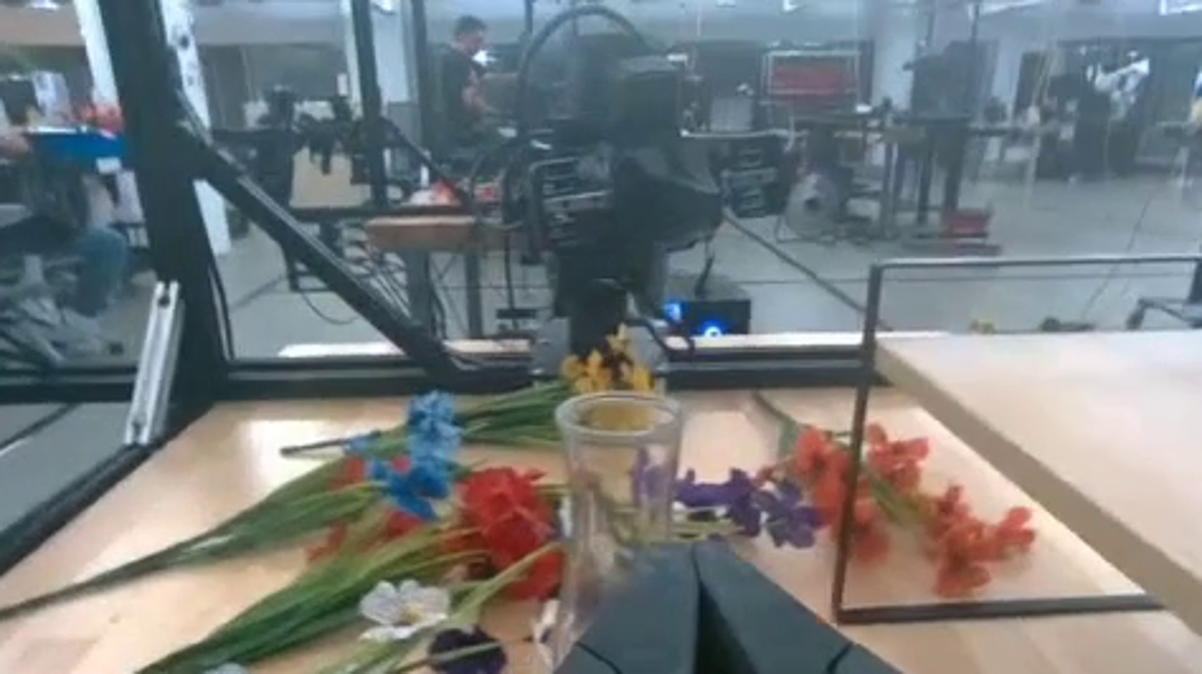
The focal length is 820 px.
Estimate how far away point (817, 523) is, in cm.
43.3
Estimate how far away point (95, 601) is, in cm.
43.4
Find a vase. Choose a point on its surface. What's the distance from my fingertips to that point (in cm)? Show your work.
Where the fingertips would meet: at (693, 585), depth ~ 10.9 cm
Vase: at (617, 505), depth ~ 28.1 cm
Forward = object depth - fingertip depth = 28.1 - 10.9 = 17.2 cm
Right of the fingertips ~ -0.9 cm
Down from the fingertips ~ 0.2 cm
Distance = sqrt(forward**2 + right**2 + down**2) = sqrt(17.2**2 + (-0.9)**2 + 0.2**2) = 17.2 cm
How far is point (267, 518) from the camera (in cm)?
48.6
